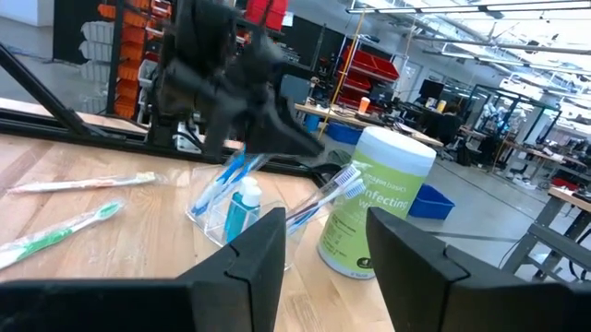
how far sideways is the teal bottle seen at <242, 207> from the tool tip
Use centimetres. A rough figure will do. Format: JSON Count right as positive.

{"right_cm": -8}

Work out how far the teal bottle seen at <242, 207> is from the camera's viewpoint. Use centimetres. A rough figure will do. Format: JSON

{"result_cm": 40}

